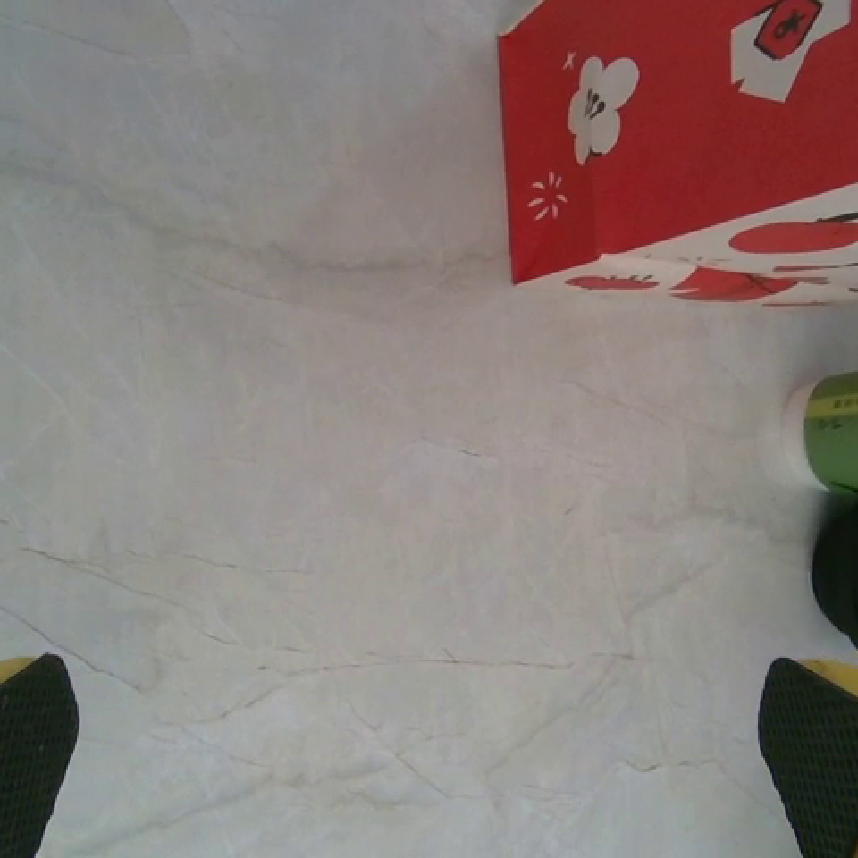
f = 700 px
lateral/vertical alignment correction for the cardboard box @ (789, 152)
right by 10.2 cm, up by 5.7 cm
What's the along-axis gap between the gripper tips and the cardboard box @ (789, 152)?
13.5 cm
